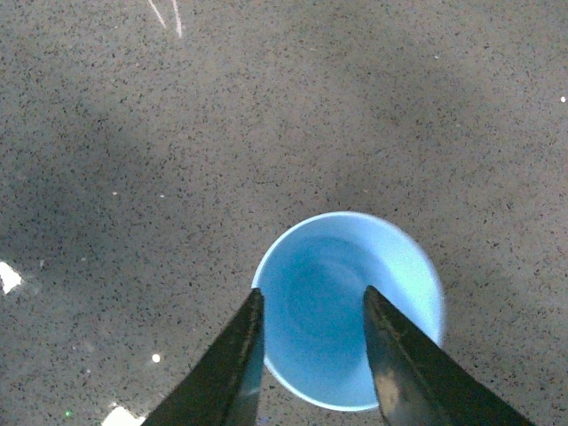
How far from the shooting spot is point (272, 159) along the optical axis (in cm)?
25.3

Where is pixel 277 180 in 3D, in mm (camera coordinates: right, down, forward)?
(-5, -26, 250)

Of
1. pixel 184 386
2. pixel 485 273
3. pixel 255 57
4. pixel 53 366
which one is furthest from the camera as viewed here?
pixel 255 57

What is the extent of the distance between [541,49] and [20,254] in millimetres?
419

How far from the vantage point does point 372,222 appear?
15.9 cm

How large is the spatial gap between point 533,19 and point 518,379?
0.283 meters

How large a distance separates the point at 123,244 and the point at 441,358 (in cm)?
21.5

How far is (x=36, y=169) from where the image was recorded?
241mm

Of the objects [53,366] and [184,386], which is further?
[53,366]

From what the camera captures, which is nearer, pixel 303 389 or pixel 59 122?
pixel 303 389

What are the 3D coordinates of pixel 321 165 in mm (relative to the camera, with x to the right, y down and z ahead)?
(27, -37, 254)

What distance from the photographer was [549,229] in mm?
255

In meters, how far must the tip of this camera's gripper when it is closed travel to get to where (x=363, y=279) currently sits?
0.121

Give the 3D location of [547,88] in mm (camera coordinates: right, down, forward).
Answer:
(210, -103, 279)

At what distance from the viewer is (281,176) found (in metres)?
0.251

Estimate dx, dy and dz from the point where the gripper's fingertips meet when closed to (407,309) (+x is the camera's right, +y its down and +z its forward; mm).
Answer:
(51, 21, 67)

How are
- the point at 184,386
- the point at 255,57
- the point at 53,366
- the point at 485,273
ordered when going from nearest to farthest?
the point at 184,386
the point at 53,366
the point at 485,273
the point at 255,57

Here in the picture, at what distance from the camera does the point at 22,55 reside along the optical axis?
0.844 ft

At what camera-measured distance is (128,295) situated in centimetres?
22.8

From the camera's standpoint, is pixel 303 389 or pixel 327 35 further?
pixel 327 35

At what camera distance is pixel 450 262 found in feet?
0.805

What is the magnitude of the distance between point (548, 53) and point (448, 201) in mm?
158

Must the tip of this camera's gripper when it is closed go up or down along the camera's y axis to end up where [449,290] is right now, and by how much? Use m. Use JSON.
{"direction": "down", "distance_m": 0.028}

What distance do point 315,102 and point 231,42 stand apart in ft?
0.265

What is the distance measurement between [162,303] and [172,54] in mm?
182

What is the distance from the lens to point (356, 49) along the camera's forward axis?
0.904ft

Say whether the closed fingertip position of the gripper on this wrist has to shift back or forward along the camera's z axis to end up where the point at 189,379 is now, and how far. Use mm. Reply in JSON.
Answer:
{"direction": "back", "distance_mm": 35}
